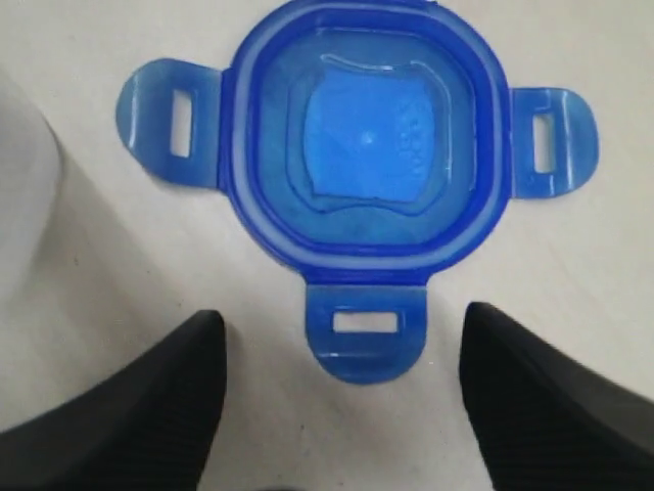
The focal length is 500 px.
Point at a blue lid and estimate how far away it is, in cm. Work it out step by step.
Pixel: (364, 132)
Edges: (255, 236), (467, 24)
Size in pixels = √((467 − 255)² + (236 − 24)²) = 300 px
True size ≈ 9.1 cm
Depth = focal length × true size ÷ size in pixels = 500 × 9.1 ÷ 300 = 15.2 cm
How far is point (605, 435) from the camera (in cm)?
6.3
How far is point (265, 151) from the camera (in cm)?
14.4
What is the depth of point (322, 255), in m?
0.143
